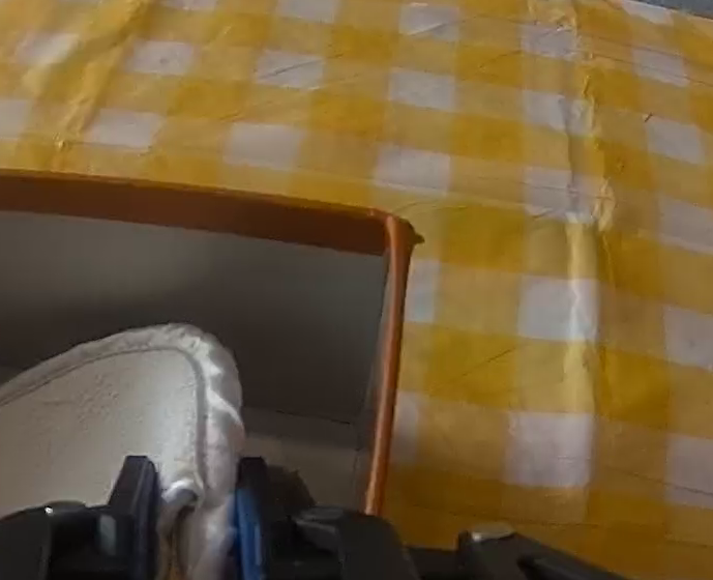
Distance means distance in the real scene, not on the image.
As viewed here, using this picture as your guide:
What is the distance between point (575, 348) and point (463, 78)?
14.7 cm

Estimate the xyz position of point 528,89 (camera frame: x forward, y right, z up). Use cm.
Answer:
(35.9, 8.5, 9.4)

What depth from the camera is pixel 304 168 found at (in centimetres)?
32.2

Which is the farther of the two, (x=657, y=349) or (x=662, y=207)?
(x=662, y=207)

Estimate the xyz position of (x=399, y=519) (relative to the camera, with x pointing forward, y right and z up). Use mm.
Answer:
(247, 16, -74)

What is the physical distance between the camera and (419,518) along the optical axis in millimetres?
247

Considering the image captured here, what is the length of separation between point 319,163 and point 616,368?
0.479 feet

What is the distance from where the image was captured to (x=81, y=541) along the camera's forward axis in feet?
0.275

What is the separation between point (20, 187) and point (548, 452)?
19.0 cm

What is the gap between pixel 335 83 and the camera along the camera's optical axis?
35.3 centimetres

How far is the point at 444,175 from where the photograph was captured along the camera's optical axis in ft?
1.062

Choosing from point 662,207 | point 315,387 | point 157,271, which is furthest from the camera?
point 662,207

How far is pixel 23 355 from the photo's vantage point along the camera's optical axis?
24.3 cm

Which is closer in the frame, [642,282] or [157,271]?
[157,271]

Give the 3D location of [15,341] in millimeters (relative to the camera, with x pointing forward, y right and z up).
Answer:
(233, -109, -17)

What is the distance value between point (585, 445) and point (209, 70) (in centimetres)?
23.6

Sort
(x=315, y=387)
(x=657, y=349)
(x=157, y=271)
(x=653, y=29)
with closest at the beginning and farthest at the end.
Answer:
(x=157, y=271)
(x=315, y=387)
(x=657, y=349)
(x=653, y=29)

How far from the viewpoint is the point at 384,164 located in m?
0.326

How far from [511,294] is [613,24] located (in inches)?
7.64

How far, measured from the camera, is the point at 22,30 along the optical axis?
37.1 centimetres

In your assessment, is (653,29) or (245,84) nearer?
(245,84)

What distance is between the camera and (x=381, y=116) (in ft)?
1.123

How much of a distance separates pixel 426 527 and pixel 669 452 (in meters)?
0.095
